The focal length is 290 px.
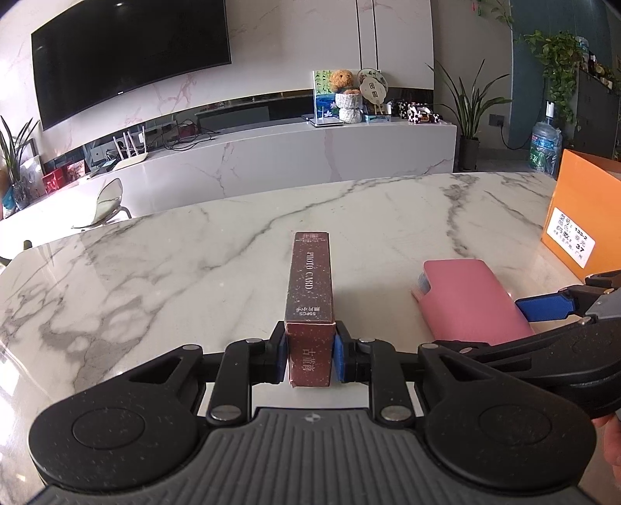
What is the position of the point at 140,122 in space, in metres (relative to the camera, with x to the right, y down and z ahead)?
(-0.977, -0.782, 1.310)

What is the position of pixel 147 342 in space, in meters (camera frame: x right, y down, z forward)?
(-0.133, 0.067, 0.201)

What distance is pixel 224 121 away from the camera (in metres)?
1.45

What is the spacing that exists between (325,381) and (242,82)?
1608 millimetres

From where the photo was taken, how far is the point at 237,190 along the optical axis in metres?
1.41

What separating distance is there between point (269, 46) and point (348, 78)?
1.527ft

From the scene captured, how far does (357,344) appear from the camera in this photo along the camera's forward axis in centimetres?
10.6

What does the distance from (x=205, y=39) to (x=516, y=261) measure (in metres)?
1.53

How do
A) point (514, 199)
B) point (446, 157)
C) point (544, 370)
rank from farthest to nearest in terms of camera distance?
point (446, 157)
point (514, 199)
point (544, 370)

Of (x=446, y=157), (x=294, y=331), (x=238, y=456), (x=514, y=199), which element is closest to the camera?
(x=238, y=456)

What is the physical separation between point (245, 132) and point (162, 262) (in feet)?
4.36

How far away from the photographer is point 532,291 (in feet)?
0.69

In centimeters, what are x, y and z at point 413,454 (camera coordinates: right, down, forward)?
(2.1, 4.1, 4.8)

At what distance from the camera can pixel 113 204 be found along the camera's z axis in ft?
3.65

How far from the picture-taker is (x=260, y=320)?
21.7 centimetres

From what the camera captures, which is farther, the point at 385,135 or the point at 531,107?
the point at 531,107

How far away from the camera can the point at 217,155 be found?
128.8 centimetres

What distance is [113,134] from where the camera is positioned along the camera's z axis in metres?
1.30

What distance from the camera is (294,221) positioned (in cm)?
33.9

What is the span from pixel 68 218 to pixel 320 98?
63.50 inches

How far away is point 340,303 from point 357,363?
12.8cm

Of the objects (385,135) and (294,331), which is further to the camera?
(385,135)

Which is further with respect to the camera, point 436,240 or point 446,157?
point 446,157
